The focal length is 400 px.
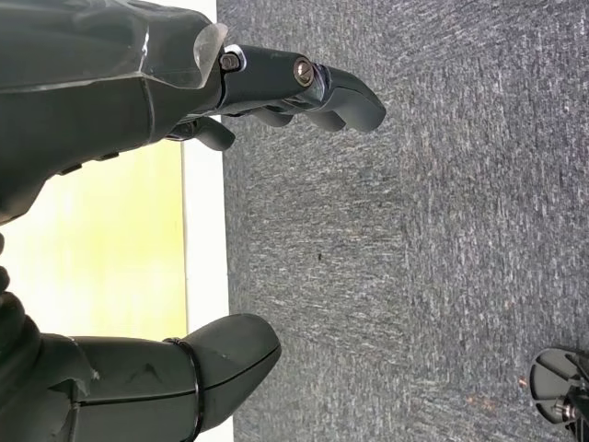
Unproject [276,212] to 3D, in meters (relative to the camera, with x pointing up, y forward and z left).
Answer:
(0.023, 1.070, 0.050)

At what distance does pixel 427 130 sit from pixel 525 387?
0.435 meters

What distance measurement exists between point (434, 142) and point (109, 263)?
972mm

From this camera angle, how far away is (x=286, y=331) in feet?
3.430

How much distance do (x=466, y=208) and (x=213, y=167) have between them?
0.841 metres

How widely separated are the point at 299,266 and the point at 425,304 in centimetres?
35.4

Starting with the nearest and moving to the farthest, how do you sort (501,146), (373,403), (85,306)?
(501,146)
(373,403)
(85,306)

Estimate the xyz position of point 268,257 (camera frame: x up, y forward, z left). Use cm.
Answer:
(-10.0, 110.3, 7.4)

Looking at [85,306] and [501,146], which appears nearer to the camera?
[501,146]

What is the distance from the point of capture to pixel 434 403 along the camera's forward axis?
2.343ft

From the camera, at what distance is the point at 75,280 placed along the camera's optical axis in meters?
1.125

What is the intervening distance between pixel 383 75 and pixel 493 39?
0.209m

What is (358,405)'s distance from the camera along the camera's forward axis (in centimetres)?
85.7

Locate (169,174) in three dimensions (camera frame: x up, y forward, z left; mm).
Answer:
(151, 1276, 406)

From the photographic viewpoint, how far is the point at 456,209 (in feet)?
2.226

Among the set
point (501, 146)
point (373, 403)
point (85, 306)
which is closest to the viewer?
point (501, 146)

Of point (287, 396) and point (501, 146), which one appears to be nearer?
point (501, 146)

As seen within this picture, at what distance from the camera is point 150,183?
4.075ft

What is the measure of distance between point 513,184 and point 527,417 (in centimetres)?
34.2

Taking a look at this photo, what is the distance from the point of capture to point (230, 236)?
1.257 meters

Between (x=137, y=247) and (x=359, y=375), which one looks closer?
(x=359, y=375)

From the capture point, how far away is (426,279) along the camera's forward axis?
2.380 ft

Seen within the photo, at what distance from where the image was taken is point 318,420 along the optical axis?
3.144 ft
